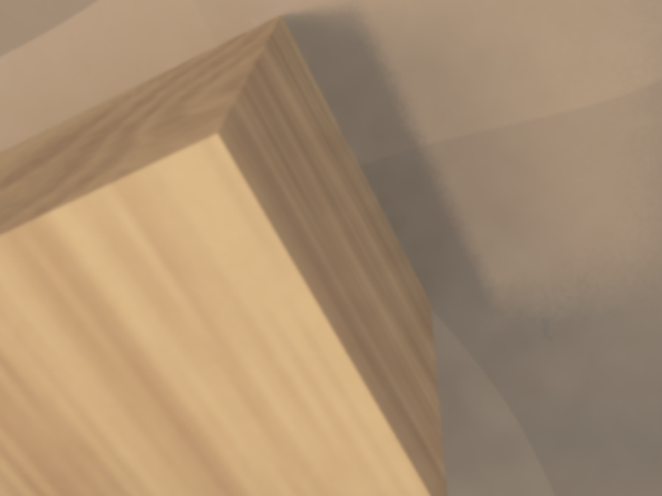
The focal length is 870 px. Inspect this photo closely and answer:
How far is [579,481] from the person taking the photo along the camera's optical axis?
136 mm

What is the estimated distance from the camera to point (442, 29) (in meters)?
0.107

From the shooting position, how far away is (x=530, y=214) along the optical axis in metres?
0.116

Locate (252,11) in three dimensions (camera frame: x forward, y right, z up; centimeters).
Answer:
(10.7, -0.9, 2.9)

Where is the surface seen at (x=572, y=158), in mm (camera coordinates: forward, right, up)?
(113, 32, 12)

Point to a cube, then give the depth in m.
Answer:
(160,355), 0.076 m

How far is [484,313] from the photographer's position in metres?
0.124

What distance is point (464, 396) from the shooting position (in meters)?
0.130

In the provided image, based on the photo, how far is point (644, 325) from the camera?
12.3cm

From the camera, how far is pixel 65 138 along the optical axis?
101mm

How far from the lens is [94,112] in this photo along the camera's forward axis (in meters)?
0.109
